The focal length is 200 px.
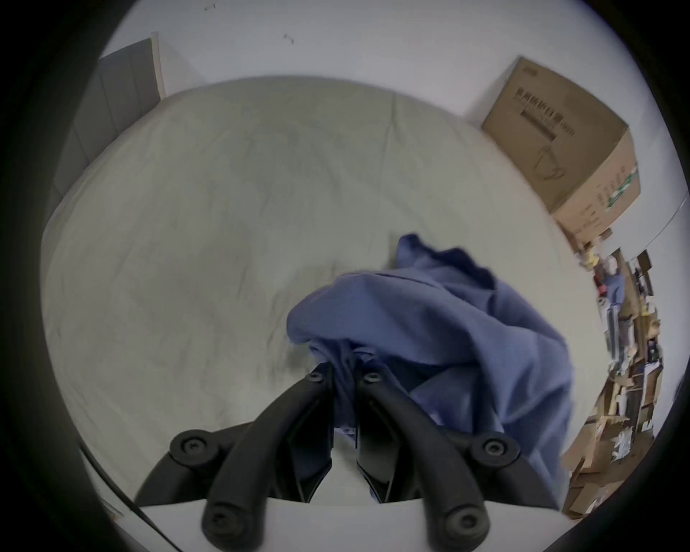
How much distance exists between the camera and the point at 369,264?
184mm

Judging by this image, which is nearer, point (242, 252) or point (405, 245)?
point (242, 252)

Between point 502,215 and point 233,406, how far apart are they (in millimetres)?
451

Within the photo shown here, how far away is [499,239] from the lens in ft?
0.817

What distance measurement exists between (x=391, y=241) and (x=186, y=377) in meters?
0.221

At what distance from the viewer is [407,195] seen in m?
0.239

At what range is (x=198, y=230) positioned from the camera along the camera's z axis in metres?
0.166

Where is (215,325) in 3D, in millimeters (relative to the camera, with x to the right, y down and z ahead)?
(-102, 38, 136)

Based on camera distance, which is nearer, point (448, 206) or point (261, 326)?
point (261, 326)

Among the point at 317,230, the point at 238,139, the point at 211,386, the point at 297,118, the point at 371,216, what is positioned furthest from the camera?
the point at 297,118

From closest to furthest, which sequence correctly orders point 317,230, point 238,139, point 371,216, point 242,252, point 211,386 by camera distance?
point 211,386 → point 242,252 → point 317,230 → point 371,216 → point 238,139

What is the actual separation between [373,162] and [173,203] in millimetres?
269

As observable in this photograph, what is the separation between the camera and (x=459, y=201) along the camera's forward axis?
26.3 cm

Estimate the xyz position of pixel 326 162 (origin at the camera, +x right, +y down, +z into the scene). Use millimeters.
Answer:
(-25, -149, 240)

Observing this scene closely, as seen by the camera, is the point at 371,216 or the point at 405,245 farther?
the point at 371,216

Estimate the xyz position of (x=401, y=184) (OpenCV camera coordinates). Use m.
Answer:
(0.074, -0.122, 0.247)

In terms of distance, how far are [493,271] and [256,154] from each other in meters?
0.350

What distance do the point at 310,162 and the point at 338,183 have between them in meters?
0.053

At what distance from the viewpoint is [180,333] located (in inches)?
4.93

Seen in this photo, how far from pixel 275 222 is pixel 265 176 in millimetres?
76

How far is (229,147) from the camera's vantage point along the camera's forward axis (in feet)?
0.761

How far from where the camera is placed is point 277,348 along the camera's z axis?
0.139 meters

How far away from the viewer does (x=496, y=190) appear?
0.327 meters
